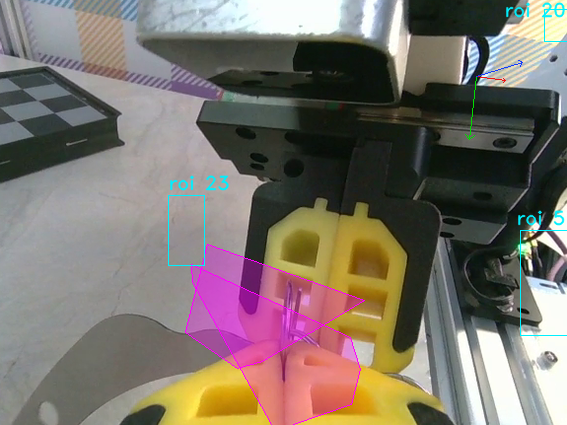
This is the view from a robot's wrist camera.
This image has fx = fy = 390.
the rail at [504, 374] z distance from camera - 29.6cm
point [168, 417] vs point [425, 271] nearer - Point [168, 417]
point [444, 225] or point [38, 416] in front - Point [444, 225]
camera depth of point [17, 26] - 68.2cm
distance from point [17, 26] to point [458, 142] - 83.2cm
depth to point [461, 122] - 11.0cm
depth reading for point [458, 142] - 11.4cm
